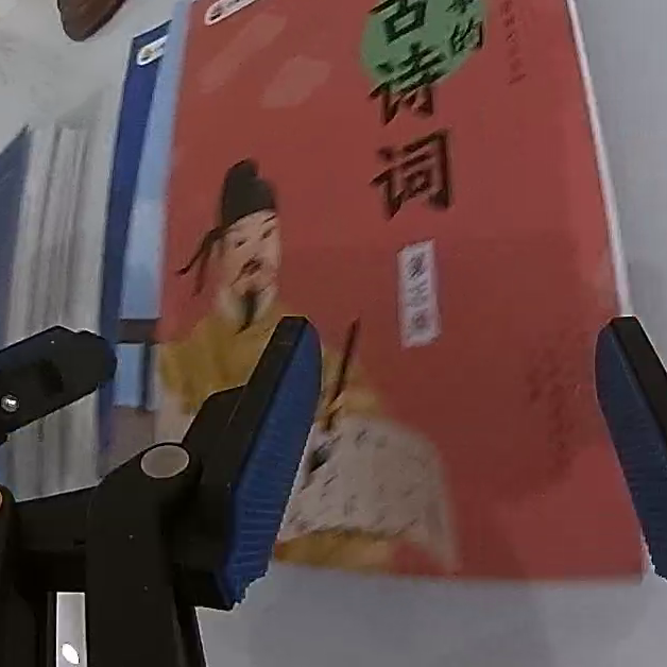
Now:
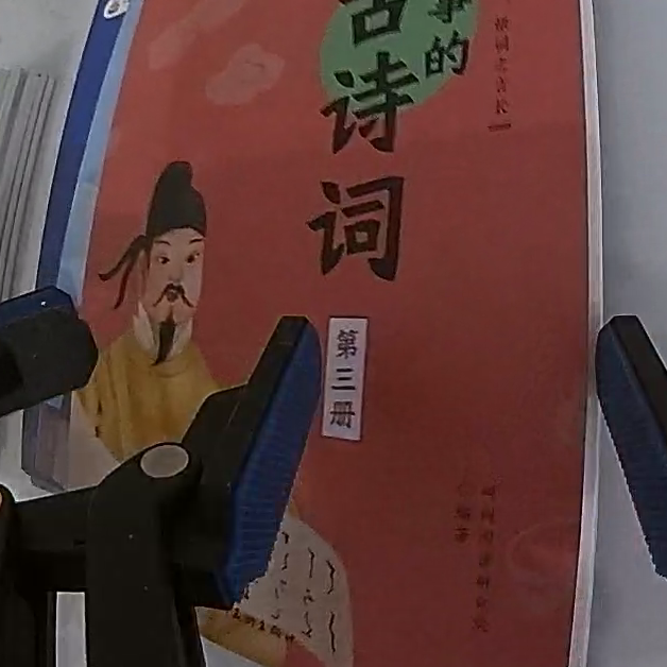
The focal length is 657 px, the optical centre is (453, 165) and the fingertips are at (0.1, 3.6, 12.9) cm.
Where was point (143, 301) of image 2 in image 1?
[224, 281]
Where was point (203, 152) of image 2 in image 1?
[266, 148]
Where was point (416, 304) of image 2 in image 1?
[471, 224]
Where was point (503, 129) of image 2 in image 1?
[521, 80]
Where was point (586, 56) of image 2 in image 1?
[576, 26]
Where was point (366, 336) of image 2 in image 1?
[434, 255]
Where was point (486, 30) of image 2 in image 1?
[495, 13]
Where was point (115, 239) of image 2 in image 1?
[188, 238]
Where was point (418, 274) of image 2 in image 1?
[469, 201]
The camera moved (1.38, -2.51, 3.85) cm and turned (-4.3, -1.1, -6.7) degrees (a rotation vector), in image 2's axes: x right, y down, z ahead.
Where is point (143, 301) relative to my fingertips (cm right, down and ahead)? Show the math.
In image 1: (224, 281)
Lens distortion: too large to triangulate
Depth by eye ≈ 17.5 cm
Right of the camera ≈ -9.1 cm
Down from the camera ≈ 4.0 cm
Offset = (right, down, depth) − fingertips = (-9.1, 4.0, 17.5) − (0.1, 3.6, 12.9) = (-9.2, 0.4, 4.6) cm
Between the fingers? no
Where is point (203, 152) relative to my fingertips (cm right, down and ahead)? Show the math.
In image 1: (266, 148)
Lens distortion: too large to triangulate
Depth by eye ≈ 18.1 cm
Right of the camera ≈ -7.3 cm
Down from the camera ≈ -0.4 cm
Offset = (right, down, depth) − fingertips = (-7.3, -0.4, 18.1) − (0.1, 3.6, 12.9) = (-7.4, -4.0, 5.2) cm
Between the fingers? no
